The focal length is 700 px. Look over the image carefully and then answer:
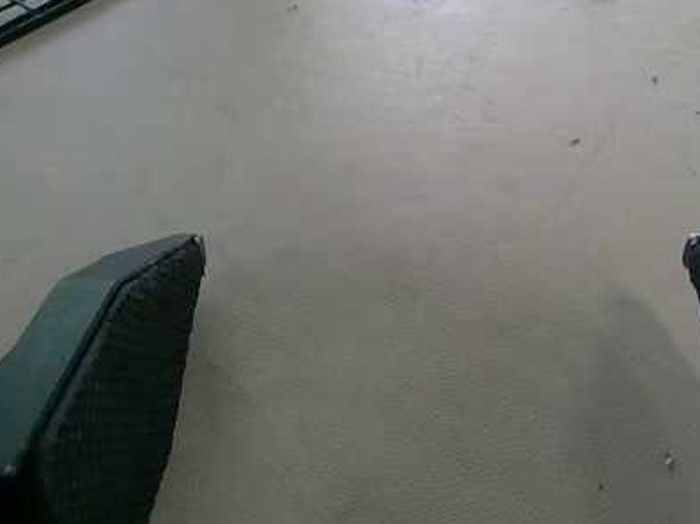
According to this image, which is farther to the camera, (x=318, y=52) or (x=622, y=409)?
(x=318, y=52)

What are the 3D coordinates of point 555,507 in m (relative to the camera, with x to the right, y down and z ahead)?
(0.027, 0.032, 0.092)

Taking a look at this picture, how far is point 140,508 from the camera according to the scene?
3.21 inches

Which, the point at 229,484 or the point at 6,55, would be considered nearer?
the point at 229,484

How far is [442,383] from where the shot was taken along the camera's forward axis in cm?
10.3

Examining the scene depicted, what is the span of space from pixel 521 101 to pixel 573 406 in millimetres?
69

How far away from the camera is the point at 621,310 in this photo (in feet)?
0.365

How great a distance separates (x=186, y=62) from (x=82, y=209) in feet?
0.140

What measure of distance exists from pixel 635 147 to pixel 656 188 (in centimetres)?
1.2

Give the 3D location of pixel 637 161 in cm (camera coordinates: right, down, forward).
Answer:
(5.6, -2.0, 13.4)

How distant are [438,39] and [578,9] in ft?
0.133

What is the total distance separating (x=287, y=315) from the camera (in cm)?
10.8

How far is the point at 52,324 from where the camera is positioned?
0.241 feet

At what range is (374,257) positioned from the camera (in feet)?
0.380

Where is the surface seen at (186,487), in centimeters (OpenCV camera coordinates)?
(-2.0, 2.8, 9.1)

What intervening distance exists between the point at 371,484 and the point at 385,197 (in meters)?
0.051

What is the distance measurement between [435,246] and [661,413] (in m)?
0.043

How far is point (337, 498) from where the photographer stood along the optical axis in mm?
92

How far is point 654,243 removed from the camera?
0.121m

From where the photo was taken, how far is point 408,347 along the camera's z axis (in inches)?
4.16

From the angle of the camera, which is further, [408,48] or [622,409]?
[408,48]
